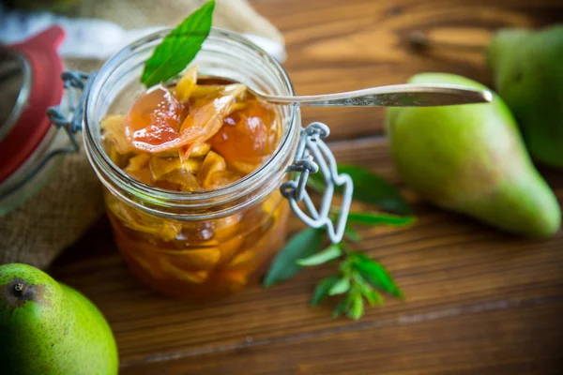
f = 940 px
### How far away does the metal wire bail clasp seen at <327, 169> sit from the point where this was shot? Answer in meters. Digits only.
0.385

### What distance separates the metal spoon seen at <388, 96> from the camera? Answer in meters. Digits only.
0.341

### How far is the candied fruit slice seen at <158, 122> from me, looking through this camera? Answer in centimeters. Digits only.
35.9

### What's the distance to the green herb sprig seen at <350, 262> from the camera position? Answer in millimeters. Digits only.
427

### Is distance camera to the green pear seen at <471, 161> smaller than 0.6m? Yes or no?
yes

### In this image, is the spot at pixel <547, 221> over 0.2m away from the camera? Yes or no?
yes

